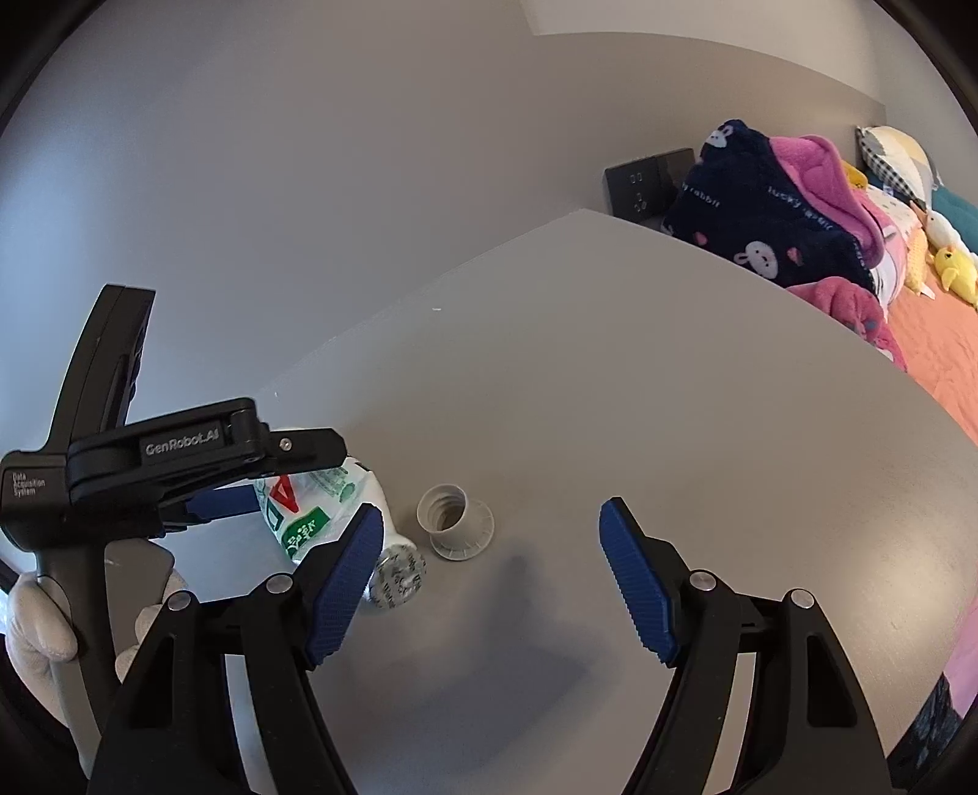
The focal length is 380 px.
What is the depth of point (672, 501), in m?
0.151
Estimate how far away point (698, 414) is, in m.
0.174
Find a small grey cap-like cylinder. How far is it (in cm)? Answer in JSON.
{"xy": [459, 525], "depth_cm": 15.1}
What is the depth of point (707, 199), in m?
0.332
